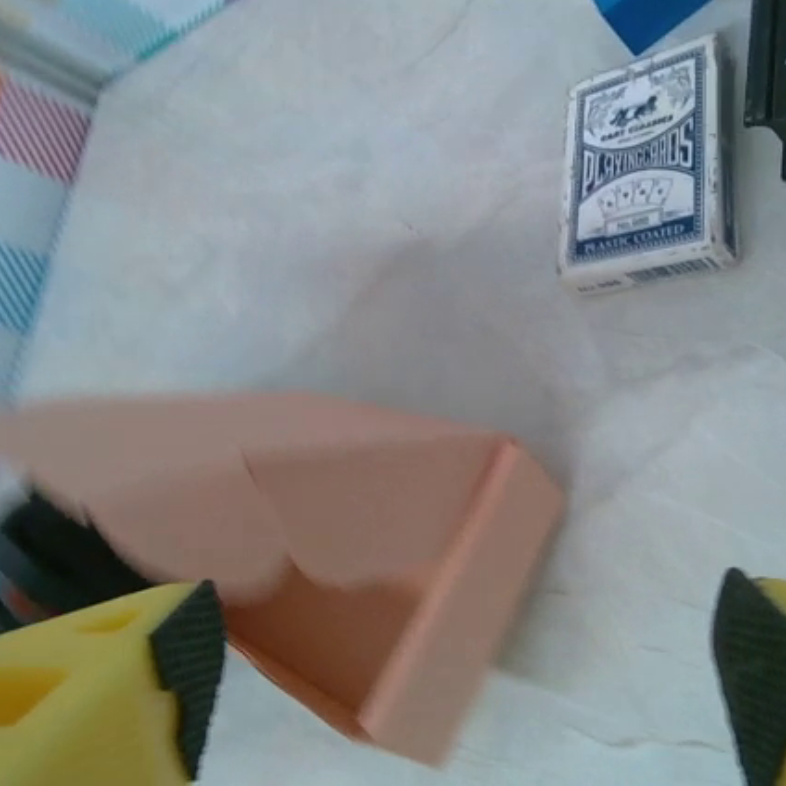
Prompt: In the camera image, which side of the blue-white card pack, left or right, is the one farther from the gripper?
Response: right

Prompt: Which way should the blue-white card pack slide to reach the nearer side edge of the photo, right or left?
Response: right

